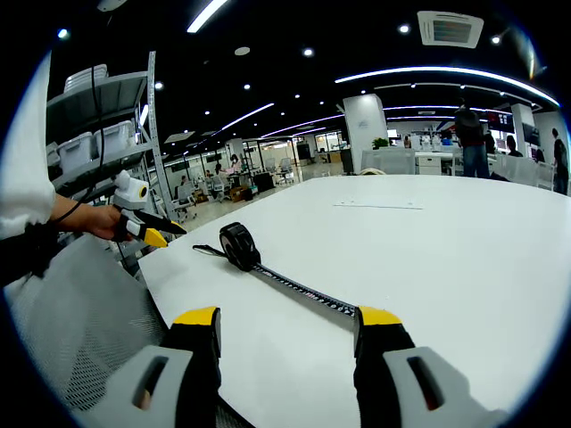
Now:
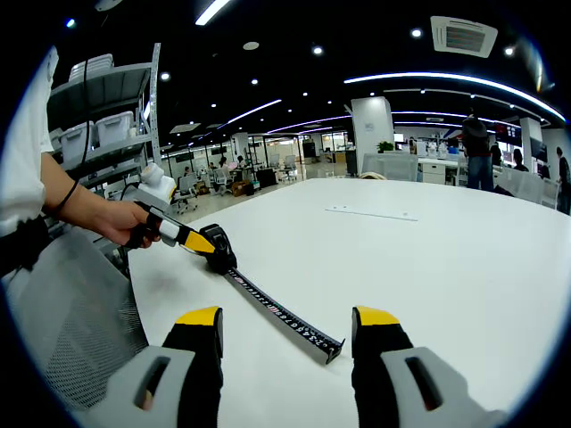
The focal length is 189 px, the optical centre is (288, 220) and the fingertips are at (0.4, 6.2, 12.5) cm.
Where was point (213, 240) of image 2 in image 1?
[237, 237]
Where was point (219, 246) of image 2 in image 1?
[243, 243]
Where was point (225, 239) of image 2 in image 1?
[249, 235]
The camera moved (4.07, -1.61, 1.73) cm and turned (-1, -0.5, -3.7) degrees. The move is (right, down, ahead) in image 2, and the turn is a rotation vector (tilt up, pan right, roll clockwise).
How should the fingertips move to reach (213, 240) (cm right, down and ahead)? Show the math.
In image 1: (237, 237)
Lens distortion: too large to triangulate
Estimated depth ≈ 32.2 cm
Right of the camera ≈ -13.5 cm
Down from the camera ≈ 3.5 cm
Offset = (right, down, depth) - fingertips = (-13.5, 3.5, 32.2) - (0.4, 6.2, 12.5) = (-13.9, -2.7, 19.7) cm
Would the fingertips close on that exact spot? no
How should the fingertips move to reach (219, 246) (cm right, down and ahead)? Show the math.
In image 1: (243, 243)
Lens distortion: too large to triangulate
Estimated depth ≈ 32.3 cm
Right of the camera ≈ -12.5 cm
Down from the camera ≈ 4.6 cm
Offset = (right, down, depth) - fingertips = (-12.5, 4.6, 32.3) - (0.4, 6.2, 12.5) = (-12.9, -1.6, 19.8) cm
Would the fingertips close on that exact spot? no
